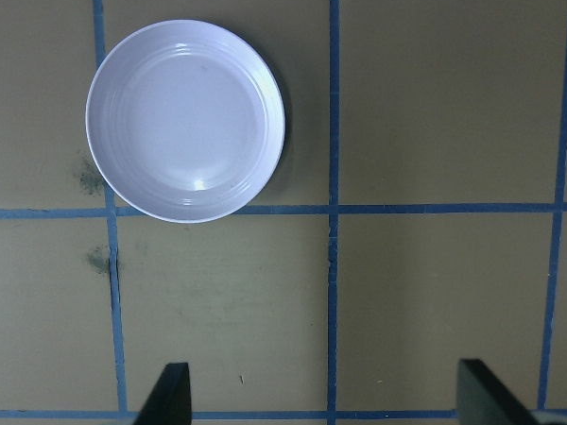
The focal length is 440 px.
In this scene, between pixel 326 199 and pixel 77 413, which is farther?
pixel 77 413

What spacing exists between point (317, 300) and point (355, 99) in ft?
0.719

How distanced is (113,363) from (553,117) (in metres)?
0.544

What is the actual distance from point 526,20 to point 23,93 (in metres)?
0.522

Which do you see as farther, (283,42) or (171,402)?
(283,42)

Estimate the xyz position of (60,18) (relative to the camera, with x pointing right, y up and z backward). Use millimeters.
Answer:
(-227, 198, -445)

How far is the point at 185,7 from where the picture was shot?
0.440 metres

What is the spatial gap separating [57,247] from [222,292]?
0.611 ft

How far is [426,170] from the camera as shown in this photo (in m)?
0.458

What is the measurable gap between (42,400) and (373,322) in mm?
390

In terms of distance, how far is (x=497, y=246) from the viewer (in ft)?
1.533

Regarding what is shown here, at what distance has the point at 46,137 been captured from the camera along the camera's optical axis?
46.2 centimetres

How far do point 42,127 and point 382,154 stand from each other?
14.07 inches

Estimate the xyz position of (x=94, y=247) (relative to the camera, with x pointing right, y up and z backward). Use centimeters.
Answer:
(-20.5, -3.9, -47.8)

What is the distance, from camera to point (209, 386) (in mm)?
497

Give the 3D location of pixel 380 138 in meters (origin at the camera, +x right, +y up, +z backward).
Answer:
(0.101, 0.077, -0.454)

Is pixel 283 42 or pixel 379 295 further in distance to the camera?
pixel 379 295

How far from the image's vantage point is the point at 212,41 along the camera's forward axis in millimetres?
429

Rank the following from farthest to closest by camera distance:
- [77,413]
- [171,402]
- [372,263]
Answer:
[77,413] → [372,263] → [171,402]

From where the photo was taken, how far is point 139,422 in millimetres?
111

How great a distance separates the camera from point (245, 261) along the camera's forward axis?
476 mm

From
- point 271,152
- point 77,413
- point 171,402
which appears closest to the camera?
point 171,402

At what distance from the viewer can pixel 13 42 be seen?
449 millimetres
